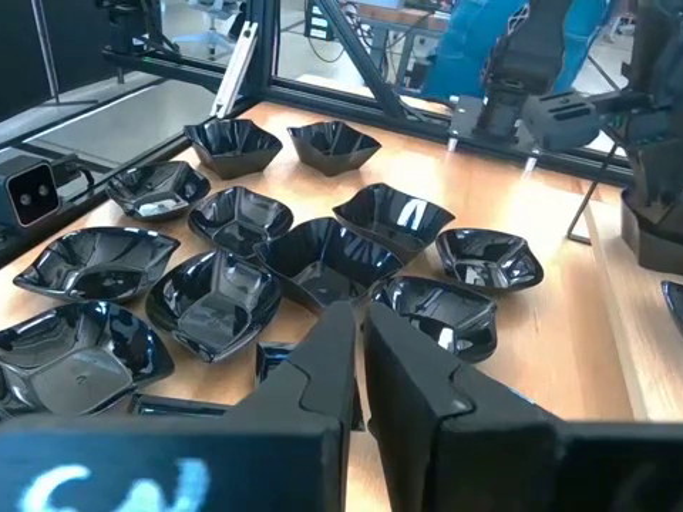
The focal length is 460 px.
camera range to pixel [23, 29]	218.9 cm.
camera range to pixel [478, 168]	60.2 cm.
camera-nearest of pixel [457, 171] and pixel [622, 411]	Pixel [622, 411].
